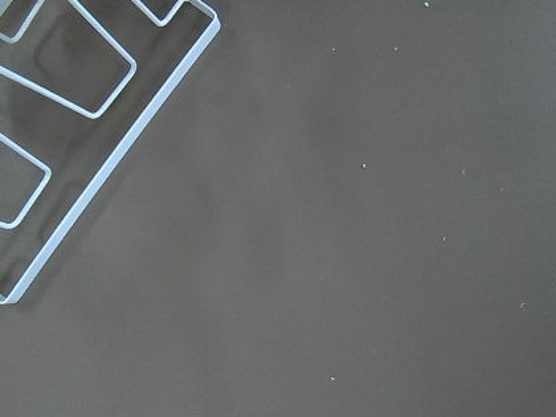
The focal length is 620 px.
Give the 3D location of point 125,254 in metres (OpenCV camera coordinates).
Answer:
(-0.097, 0.030, 0.391)

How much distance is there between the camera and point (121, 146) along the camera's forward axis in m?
0.40

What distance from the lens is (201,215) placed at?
39.0cm

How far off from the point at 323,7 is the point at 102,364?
268mm

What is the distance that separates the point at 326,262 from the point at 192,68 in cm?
15.3

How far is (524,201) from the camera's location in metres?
0.38

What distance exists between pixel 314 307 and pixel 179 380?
95 mm

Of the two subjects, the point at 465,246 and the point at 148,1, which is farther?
the point at 148,1

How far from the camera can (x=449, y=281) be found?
1.225ft

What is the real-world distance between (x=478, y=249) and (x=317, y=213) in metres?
0.10

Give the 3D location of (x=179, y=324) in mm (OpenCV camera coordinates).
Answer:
(-62, 73, 382)

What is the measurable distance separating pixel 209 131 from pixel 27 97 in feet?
0.41

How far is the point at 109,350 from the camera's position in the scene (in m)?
0.38

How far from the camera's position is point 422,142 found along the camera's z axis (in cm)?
38.6

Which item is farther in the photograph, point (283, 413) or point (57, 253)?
point (57, 253)

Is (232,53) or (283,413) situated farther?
(232,53)

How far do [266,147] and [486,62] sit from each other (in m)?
0.15

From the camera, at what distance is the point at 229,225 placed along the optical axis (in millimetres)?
388

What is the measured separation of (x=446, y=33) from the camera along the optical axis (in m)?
0.39

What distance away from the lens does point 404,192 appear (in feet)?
1.25

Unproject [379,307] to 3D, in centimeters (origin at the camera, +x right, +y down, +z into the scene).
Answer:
(6.2, 6.1, 37.5)
